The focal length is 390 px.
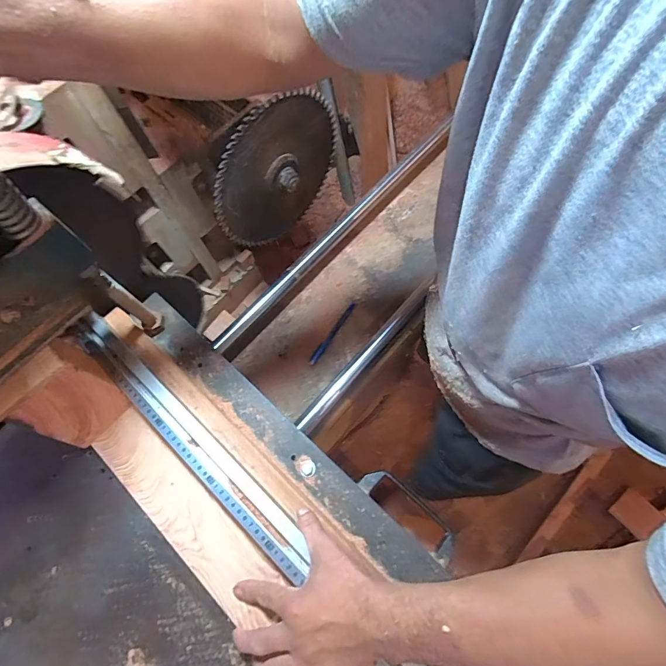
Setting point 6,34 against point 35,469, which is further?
point 35,469

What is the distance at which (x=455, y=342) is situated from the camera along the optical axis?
0.429m

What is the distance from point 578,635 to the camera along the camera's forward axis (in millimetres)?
277

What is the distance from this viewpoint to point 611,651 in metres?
0.267

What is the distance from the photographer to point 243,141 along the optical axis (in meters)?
0.610

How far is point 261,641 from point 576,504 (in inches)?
44.90

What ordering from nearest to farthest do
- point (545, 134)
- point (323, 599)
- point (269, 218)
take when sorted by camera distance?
point (545, 134), point (323, 599), point (269, 218)

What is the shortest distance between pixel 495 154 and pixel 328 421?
1.569 ft

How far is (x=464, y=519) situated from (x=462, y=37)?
1.249 meters

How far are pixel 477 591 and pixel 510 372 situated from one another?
0.191 metres

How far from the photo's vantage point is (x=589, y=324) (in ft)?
0.812

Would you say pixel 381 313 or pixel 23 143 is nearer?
pixel 23 143

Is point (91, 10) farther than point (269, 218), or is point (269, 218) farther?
point (269, 218)

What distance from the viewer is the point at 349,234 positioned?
767mm

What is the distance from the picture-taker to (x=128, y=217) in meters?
0.588

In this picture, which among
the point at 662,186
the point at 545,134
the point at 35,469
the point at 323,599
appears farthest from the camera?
the point at 35,469

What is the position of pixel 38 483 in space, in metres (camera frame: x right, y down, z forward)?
(-0.385, 0.197, 0.514)

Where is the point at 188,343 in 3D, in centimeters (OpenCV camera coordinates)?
(-21.1, 1.5, 57.5)

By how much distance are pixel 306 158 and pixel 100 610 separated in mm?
754

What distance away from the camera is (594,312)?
24.1cm

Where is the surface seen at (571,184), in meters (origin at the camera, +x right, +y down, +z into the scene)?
(0.136, -0.085, 0.225)

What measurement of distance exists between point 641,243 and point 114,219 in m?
0.600

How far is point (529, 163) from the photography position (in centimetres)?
24.6
